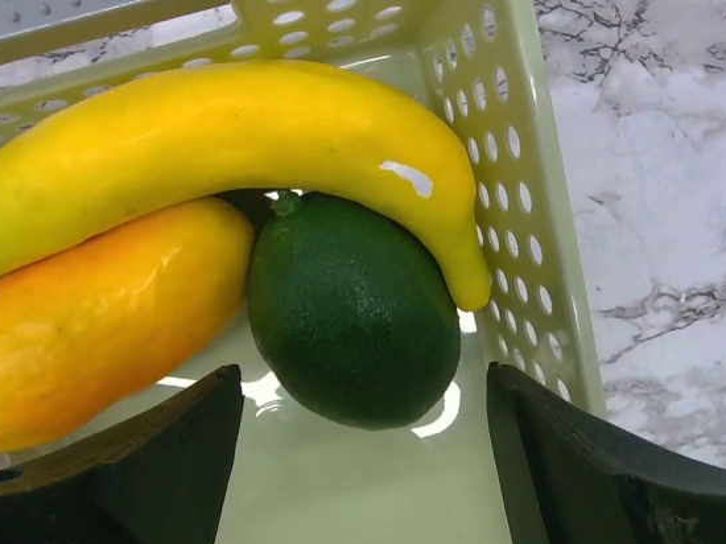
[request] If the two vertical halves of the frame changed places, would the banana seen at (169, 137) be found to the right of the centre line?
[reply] yes
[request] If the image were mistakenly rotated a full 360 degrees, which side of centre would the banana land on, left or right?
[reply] left
